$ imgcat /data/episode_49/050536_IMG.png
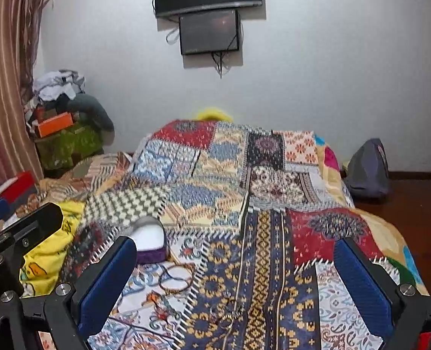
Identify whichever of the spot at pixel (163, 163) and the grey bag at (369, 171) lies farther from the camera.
The grey bag at (369, 171)
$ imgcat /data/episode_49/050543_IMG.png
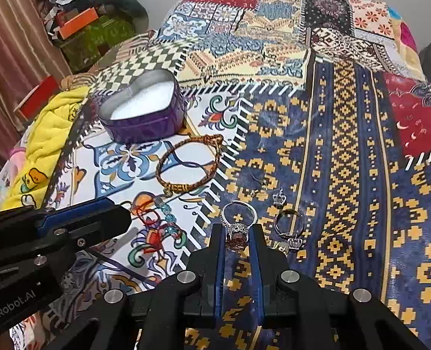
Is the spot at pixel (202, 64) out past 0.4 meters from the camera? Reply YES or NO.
NO
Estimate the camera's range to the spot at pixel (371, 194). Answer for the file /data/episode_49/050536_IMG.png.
1.275 meters
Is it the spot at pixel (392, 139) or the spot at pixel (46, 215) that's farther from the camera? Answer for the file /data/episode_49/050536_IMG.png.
The spot at pixel (392, 139)
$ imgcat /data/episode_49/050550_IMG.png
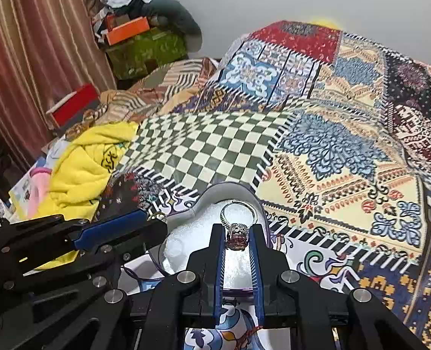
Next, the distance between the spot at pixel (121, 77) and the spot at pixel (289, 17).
1.242 meters
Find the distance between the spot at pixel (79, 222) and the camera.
0.136 meters
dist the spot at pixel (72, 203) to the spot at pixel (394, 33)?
1.519 meters
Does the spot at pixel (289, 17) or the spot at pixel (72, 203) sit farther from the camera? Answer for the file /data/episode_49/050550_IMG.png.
The spot at pixel (289, 17)
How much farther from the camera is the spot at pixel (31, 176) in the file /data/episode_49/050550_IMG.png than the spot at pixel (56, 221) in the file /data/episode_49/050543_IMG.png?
0.435 meters
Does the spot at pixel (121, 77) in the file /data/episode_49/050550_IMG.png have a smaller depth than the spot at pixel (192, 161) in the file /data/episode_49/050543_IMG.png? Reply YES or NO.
NO
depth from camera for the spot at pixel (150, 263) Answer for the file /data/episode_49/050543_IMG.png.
0.156 meters
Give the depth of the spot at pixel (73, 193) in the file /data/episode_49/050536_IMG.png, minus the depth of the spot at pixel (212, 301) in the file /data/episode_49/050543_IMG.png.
0.875 meters
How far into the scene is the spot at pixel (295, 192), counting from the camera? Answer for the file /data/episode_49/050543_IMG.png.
0.173 meters
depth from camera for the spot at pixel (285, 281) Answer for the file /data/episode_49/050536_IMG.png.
0.304 meters
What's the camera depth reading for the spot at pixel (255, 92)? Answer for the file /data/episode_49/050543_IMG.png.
0.227 meters
